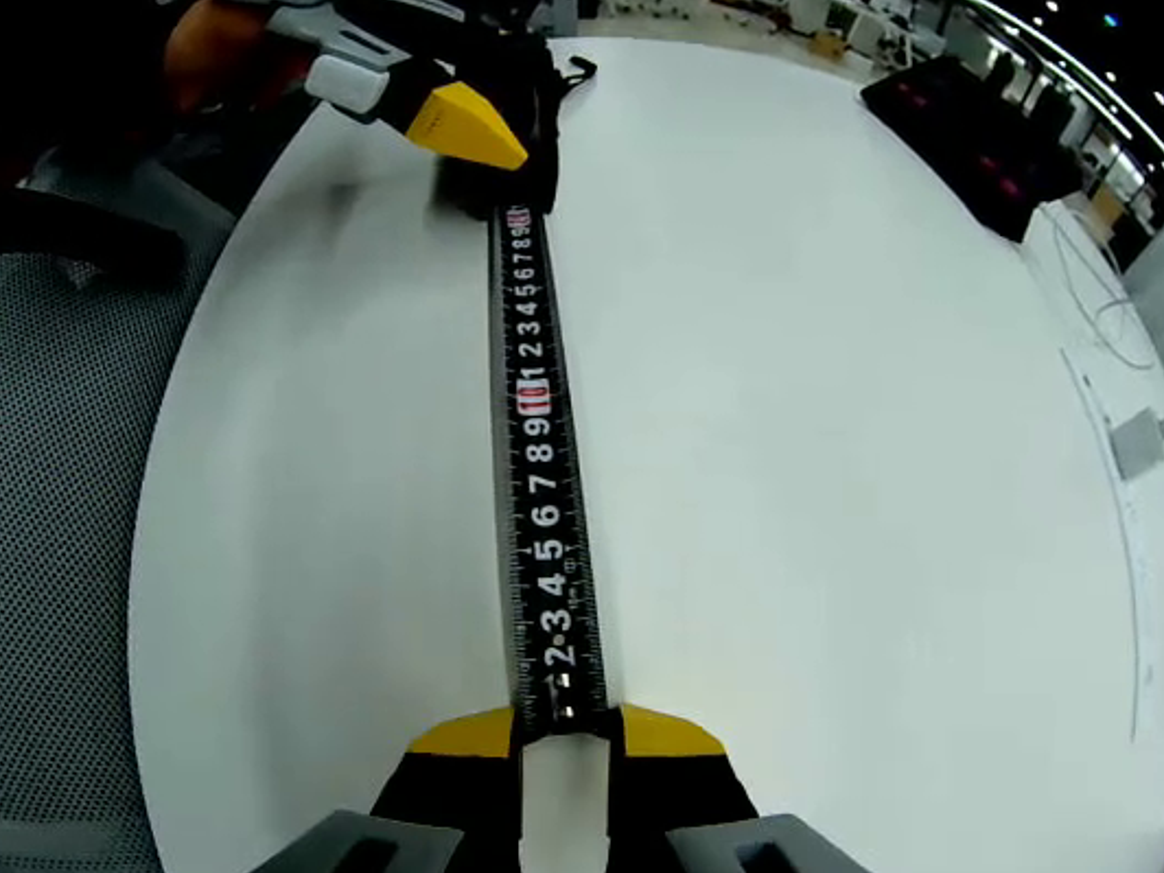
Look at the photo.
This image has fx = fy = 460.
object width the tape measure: 2.3 centimeters
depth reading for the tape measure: 11.9 centimeters
